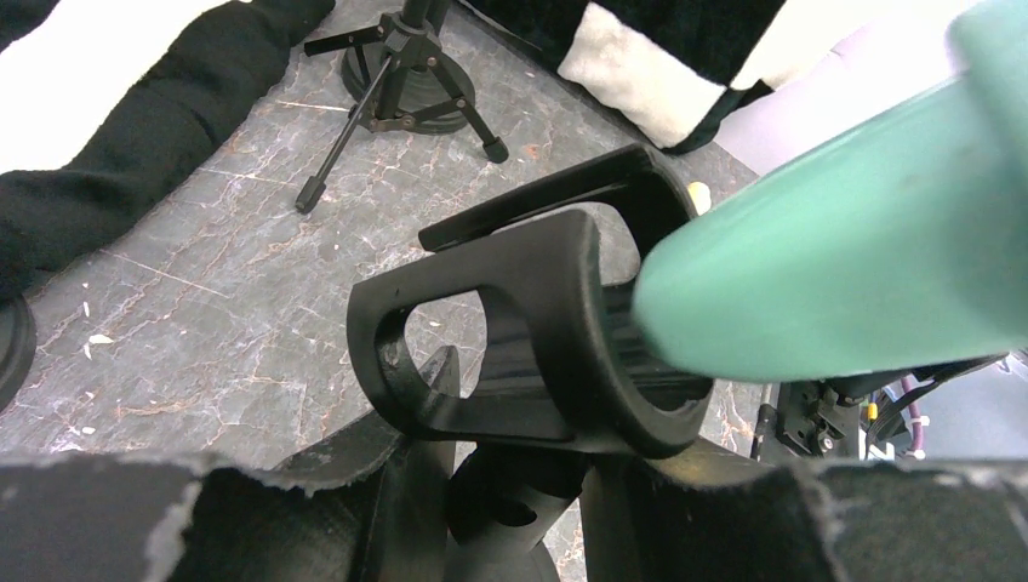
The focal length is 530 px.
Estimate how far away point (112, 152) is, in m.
0.253
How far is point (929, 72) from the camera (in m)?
0.545
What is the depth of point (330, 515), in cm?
4.7
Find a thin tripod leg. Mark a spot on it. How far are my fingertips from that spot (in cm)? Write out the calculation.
Where the fingertips would meet: at (515, 358), depth: about 14.9 cm
Thin tripod leg: at (312, 190), depth: about 30.6 cm
Ahead = object depth - fingertip depth = 30.6 - 14.9 = 15.7 cm
Right of the fingertips: about -12.1 cm
Down from the fingertips: about -7.8 cm
Distance = sqrt(ahead^2 + right^2 + down^2) = sqrt(15.7^2 + (-12.1)^2 + (-7.8)^2) = 21.3 cm
